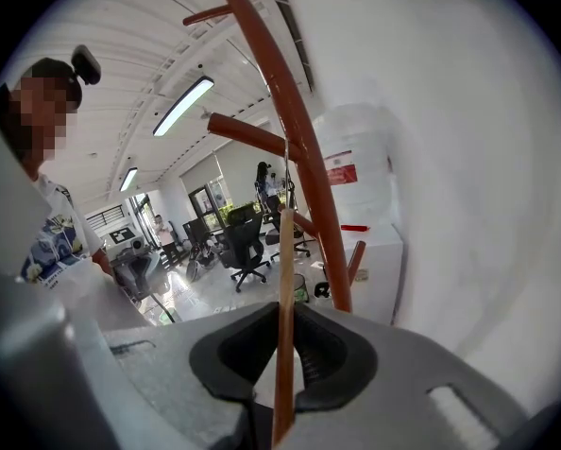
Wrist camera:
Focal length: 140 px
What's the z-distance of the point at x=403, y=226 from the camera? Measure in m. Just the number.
0.40

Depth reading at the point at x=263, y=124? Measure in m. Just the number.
2.81

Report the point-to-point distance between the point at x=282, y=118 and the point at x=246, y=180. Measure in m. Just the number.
3.59

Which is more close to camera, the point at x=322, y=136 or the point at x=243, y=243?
point at x=322, y=136

